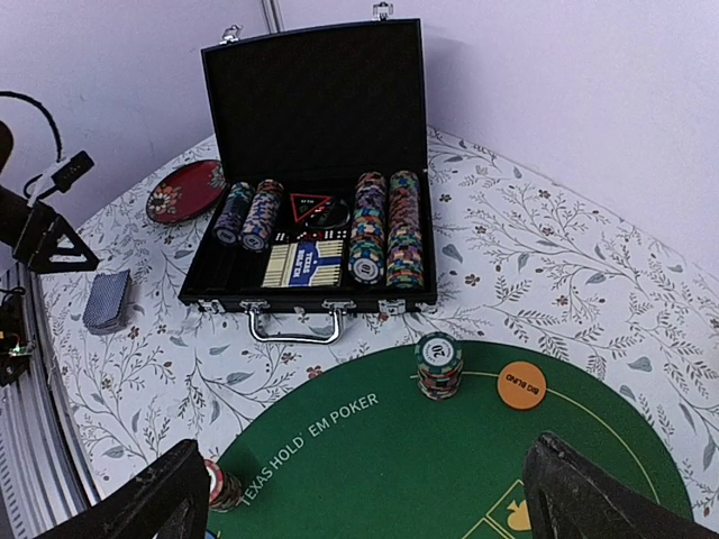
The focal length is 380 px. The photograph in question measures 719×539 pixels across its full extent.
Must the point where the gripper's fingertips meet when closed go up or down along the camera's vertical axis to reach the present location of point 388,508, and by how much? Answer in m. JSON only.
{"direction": "down", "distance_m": 0.152}

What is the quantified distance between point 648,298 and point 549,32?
1.127 feet

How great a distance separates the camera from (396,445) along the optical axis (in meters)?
0.32

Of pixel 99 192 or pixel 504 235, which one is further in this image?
pixel 99 192

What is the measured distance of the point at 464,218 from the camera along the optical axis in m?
0.48

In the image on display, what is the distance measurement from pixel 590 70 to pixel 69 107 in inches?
33.19

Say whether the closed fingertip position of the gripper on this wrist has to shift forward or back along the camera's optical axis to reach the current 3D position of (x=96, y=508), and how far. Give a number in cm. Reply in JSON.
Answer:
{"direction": "back", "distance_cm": 3.9}

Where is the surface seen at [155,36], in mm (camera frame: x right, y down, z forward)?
(-399, -448, 577)

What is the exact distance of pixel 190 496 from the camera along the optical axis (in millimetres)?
83

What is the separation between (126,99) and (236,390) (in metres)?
0.61

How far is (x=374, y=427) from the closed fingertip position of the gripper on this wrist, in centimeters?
25.4

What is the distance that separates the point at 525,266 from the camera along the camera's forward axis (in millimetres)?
423

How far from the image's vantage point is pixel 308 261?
0.43m

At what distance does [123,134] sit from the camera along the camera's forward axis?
0.64m

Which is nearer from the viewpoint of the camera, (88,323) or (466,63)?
(88,323)

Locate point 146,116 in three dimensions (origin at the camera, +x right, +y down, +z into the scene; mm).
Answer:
(-438, -308, 658)

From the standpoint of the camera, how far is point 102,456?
32.7 cm

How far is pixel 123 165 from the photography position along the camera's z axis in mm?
673

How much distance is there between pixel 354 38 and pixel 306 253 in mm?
277

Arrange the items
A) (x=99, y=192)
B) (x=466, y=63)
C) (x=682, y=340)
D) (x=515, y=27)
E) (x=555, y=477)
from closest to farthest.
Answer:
1. (x=555, y=477)
2. (x=682, y=340)
3. (x=515, y=27)
4. (x=466, y=63)
5. (x=99, y=192)

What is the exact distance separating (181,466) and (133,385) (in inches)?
15.21

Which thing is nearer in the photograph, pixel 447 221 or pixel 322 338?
pixel 322 338

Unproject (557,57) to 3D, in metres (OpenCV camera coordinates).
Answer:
(0.245, -0.261, 0.386)

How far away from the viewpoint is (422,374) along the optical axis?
31.6cm

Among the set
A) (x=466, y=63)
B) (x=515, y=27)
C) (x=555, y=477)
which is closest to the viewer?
(x=555, y=477)

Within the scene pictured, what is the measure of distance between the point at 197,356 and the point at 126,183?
51.4cm

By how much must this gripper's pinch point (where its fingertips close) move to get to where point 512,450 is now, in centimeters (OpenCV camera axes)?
(13.3, 11.0, 20.2)
